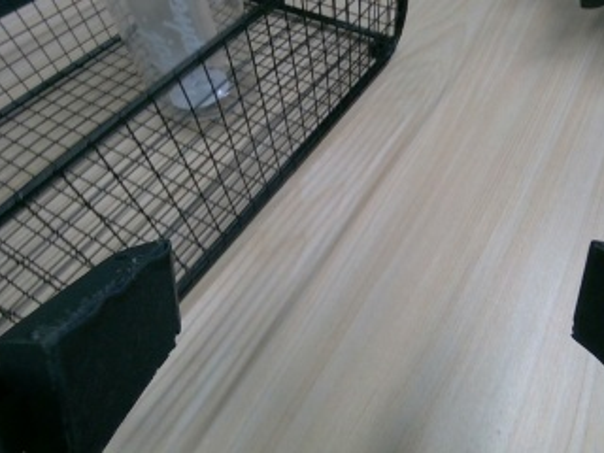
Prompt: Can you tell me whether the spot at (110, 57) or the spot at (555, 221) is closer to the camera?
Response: spot at (555, 221)

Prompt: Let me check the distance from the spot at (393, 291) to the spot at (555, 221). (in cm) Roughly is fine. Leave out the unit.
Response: 10

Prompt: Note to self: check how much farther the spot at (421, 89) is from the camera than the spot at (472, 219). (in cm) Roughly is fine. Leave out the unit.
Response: 7

